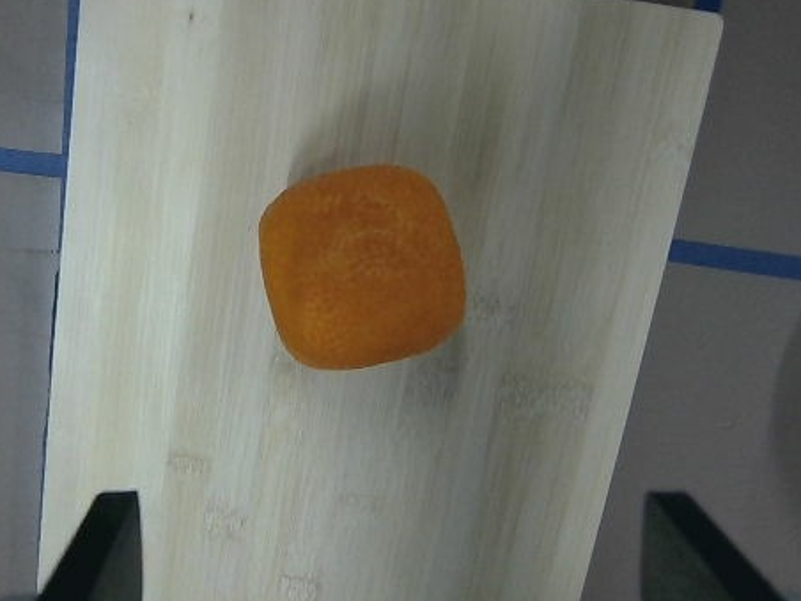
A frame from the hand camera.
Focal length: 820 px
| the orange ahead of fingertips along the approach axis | 4.3 inches. |
